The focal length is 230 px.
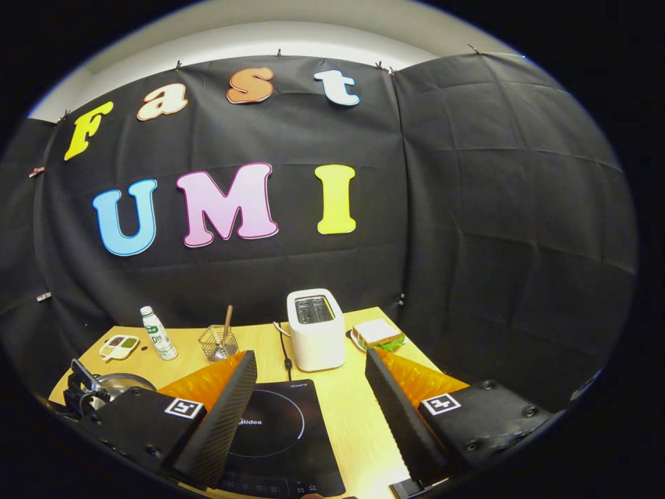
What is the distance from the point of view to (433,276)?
953mm

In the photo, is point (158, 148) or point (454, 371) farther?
point (454, 371)

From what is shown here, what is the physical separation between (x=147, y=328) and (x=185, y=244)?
15.98 inches

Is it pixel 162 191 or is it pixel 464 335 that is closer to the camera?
pixel 162 191

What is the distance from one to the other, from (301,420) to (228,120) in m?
1.106

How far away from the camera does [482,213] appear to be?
0.731 meters

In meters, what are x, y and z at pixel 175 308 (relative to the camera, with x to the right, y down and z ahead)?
(-0.658, 0.282, 0.740)

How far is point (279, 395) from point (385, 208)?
3.022 ft

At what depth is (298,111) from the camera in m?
0.795

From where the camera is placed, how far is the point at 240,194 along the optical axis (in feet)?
2.541

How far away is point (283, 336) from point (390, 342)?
0.346 meters

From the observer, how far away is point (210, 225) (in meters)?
0.756

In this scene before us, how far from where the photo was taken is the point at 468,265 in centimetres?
80.4

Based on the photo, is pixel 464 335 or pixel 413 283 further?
pixel 413 283

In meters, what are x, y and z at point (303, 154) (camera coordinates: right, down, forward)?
(-0.112, -0.442, 0.834)

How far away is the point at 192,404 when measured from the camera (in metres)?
0.056

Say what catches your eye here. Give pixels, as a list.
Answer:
- pot [116,383]
- cooktop [272,430]

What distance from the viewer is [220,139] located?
0.705m
